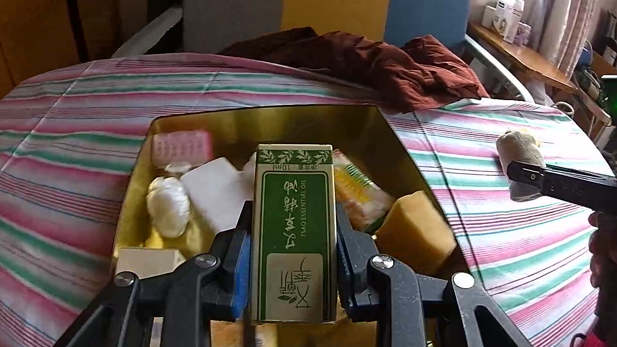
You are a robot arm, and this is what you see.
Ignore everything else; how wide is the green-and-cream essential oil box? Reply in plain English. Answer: About 31 mm, judging by the image.
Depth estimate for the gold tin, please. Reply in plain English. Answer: Maybe 322 mm.
